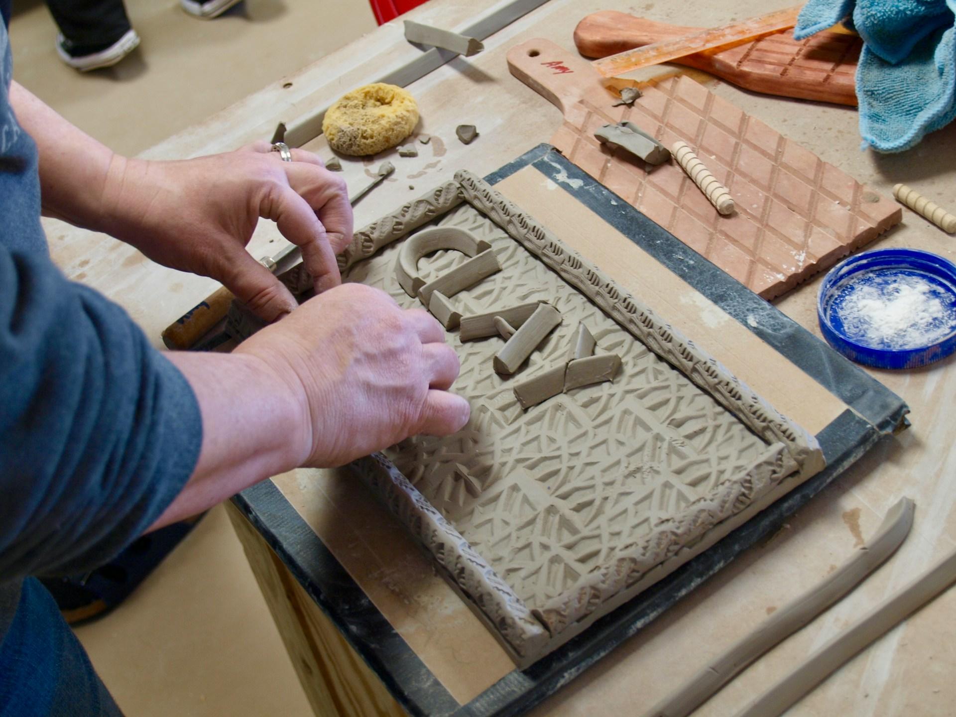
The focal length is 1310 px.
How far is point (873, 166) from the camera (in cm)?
115.5
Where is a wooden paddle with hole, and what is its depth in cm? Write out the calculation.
Pixel: (744, 59)
Edge pixels: (574, 31), (853, 73)
Apparent size = sqrt((853 - 574)^2 + (73 - 31)^2) = 282 px
True size: about 26.3 cm
Depth = focal length * true size / apparent size = 1310 * 26.3 / 282 = 122.2 cm
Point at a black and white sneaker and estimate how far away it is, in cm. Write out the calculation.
Pixel: (95, 53)
Edge pixels: (60, 57), (139, 45)
Apparent size = sqrt((139 - 60)^2 + (57 - 45)^2) = 80 px
True size: about 12.8 cm
Depth = focal length * true size / apparent size = 1310 * 12.8 / 80 = 209.6 cm
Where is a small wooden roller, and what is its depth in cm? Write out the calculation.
Pixel: (703, 178)
Edge pixels: (674, 143), (731, 212)
Apparent size = sqrt((731 - 674)^2 + (212 - 143)^2) = 89 px
True size: about 7.7 cm
Depth = focal length * true size / apparent size = 1310 * 7.7 / 89 = 113.3 cm
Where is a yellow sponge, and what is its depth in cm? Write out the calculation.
Pixel: (370, 119)
Edge pixels: (325, 135), (416, 104)
Apparent size = sqrt((416 - 325)^2 + (135 - 104)^2) = 96 px
True size: about 9.0 cm
Depth = focal length * true size / apparent size = 1310 * 9.0 / 96 = 122.8 cm
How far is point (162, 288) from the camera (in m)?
1.188
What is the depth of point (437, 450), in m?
0.969
